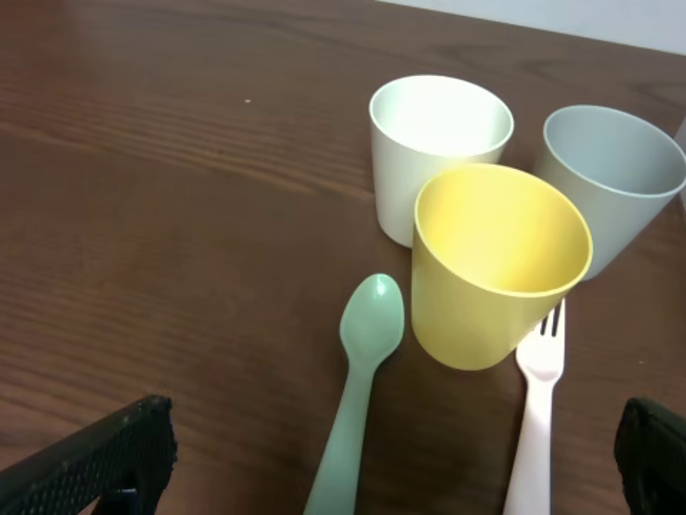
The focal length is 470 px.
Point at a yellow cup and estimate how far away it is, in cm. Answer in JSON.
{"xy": [502, 248], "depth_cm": 24.5}
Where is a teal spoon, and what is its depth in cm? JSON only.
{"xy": [375, 309], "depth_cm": 25.1}
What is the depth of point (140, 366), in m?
0.226
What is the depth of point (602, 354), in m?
0.256
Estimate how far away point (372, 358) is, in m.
0.233
